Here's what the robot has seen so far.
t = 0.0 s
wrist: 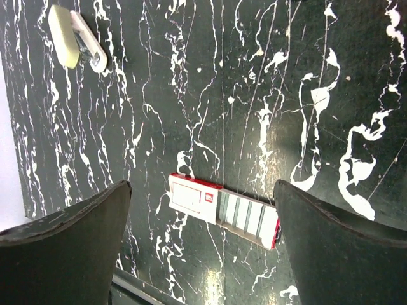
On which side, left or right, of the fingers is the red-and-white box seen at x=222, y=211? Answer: Right
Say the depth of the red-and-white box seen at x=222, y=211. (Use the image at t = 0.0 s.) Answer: About 25.4 centimeters
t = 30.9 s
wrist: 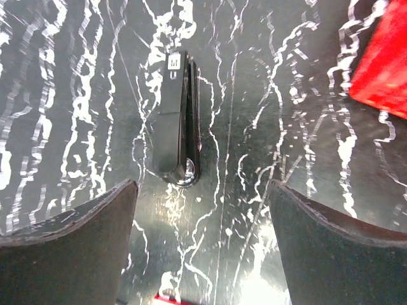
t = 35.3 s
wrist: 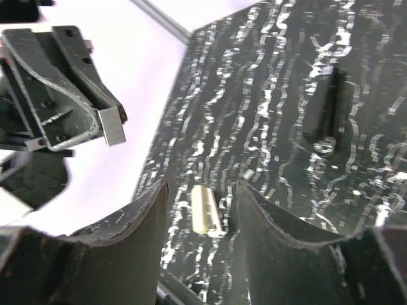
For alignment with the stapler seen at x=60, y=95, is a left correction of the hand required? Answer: Yep
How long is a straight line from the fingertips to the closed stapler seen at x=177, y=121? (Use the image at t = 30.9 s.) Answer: About 10.5 centimeters
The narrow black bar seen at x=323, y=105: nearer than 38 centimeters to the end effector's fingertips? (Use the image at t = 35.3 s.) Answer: Yep
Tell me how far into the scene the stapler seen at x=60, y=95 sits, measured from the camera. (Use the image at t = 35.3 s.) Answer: About 19.0 centimeters
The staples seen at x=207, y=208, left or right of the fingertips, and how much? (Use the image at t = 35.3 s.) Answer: 0.4 centimeters to the right
